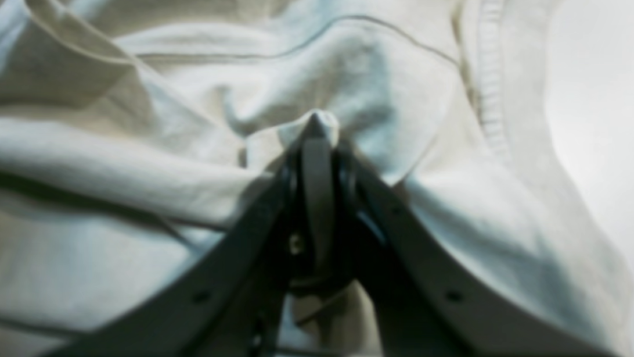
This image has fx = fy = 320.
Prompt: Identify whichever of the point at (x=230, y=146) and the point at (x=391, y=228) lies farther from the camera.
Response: point at (x=230, y=146)

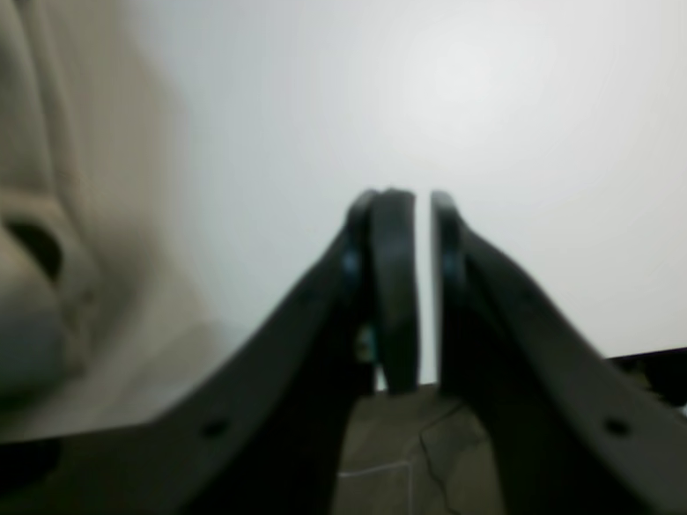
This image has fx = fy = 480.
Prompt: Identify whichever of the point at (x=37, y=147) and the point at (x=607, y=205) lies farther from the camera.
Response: point at (x=607, y=205)

